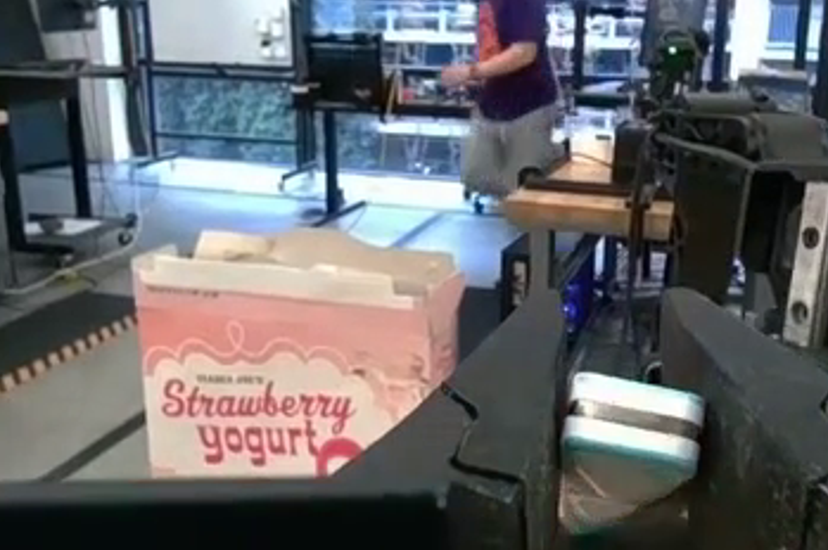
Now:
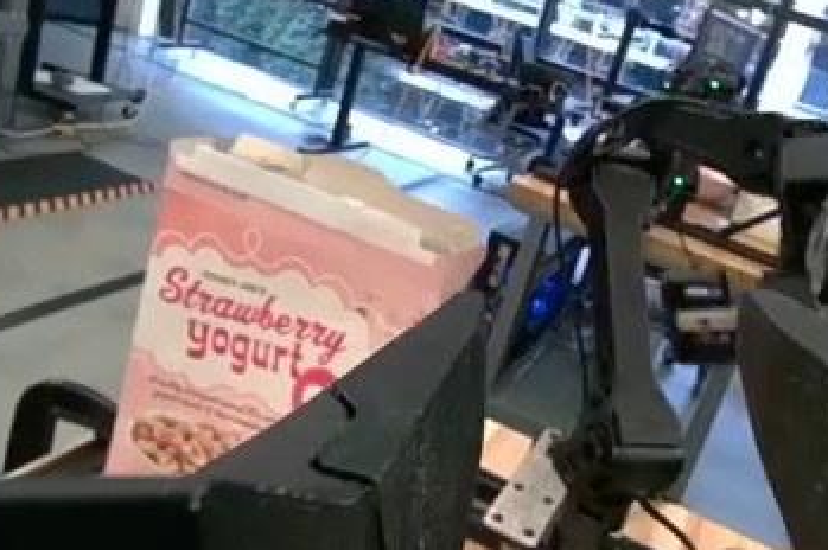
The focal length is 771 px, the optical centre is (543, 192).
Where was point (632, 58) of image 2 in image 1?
[594, 46]
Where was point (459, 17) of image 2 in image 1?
[418, 56]
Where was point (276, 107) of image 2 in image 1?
[265, 193]
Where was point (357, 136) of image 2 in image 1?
[350, 198]
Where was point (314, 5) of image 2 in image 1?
[277, 85]
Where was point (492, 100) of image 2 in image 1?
[472, 126]
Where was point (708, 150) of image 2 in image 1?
moved
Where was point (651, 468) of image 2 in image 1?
moved
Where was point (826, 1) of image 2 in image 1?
out of view
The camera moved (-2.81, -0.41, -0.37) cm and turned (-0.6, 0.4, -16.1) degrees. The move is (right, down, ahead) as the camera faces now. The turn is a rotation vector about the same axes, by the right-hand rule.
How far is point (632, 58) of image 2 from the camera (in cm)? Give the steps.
Same point in image 1: (594, 46)
Lens distortion: small
Corrected for the turn = (594, 46) rotated by (0.6, -0.4, 16.1) degrees = (628, 57)
Disparity in x = 628 − 632 = -4 px, too small to triangulate
Depth by eye ≈ 395.1 cm
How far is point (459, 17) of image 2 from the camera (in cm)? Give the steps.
Same point in image 1: (418, 56)
Lens distortion: small
Corrected for the turn = (418, 56) rotated by (0.6, -0.4, 16.1) degrees = (456, 17)
Disparity in x = 456 − 459 = -3 px, too small to triangulate
Depth by eye ≈ 472.5 cm
